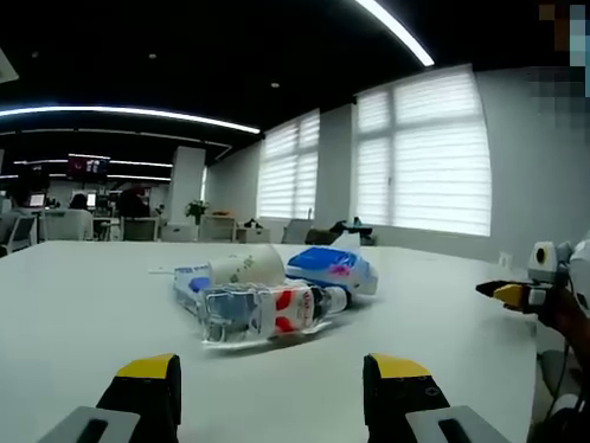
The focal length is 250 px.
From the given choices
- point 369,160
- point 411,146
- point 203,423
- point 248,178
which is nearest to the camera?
point 203,423

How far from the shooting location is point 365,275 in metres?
0.374

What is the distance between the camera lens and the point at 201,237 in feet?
9.775

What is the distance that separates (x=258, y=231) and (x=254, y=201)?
158.3 cm

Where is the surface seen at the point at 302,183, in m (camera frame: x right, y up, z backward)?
(0.119, 0.586, -3.803)

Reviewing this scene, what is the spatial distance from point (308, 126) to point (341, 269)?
376.5 cm

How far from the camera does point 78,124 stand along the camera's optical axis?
307.4 cm

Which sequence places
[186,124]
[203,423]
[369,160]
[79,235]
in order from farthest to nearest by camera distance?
[186,124] → [369,160] → [79,235] → [203,423]

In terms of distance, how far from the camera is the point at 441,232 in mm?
2087

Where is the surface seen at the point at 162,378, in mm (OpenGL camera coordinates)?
(-47, -56, -68)

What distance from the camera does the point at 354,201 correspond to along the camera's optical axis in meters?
2.982

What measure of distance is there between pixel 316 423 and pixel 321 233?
2.635 m

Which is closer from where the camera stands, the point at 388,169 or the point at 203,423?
the point at 203,423

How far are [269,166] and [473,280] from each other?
4.282 m

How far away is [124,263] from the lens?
0.498 metres

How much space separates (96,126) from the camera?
3391 mm

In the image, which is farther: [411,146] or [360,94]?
[360,94]

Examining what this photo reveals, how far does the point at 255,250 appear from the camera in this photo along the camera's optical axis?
1.042 ft

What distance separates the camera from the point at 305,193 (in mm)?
3741

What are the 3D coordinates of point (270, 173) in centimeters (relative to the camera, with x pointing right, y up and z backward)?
(-43.7, 87.9, -453.0)

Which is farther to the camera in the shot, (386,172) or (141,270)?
(386,172)

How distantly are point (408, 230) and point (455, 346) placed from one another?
7.748 feet

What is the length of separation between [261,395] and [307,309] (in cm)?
11.4
